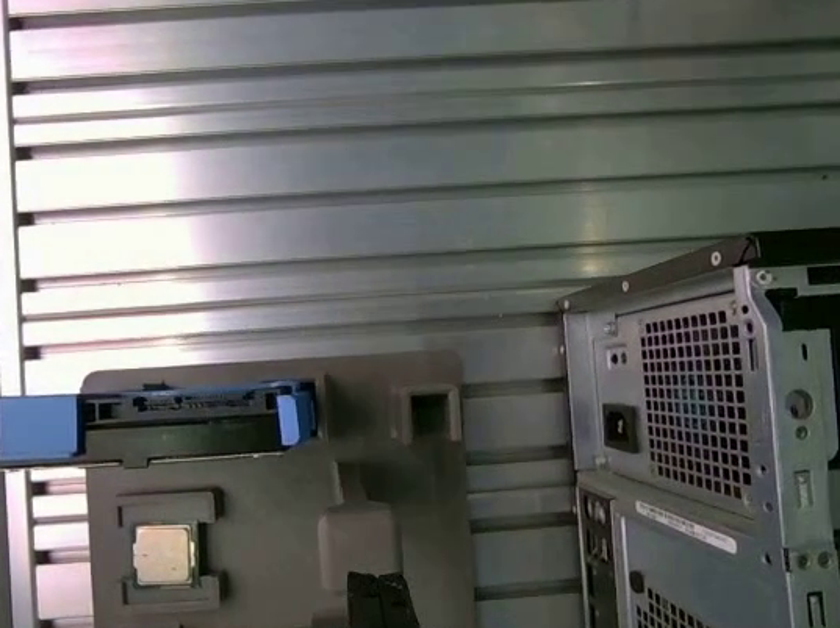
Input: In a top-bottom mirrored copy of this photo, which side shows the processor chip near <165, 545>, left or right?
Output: Left.
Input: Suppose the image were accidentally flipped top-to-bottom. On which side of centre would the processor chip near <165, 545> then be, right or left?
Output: Left.
